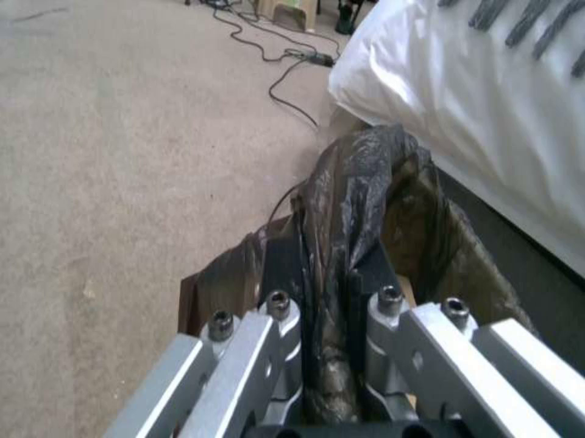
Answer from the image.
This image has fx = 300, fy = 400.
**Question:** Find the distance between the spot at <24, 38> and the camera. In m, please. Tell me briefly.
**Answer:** It's 0.947 m away.

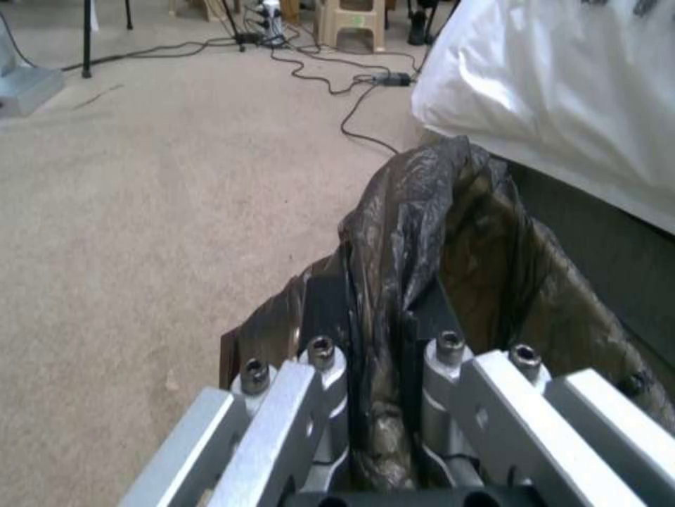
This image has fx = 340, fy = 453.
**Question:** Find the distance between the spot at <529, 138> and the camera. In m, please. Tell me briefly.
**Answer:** It's 0.585 m away.

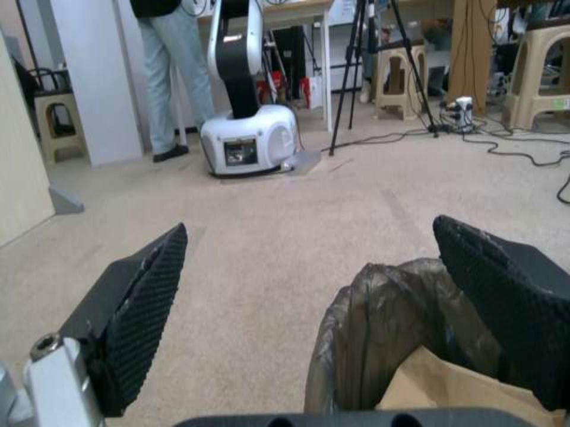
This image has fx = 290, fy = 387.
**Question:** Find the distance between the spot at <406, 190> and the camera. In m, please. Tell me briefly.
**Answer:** It's 1.184 m away.

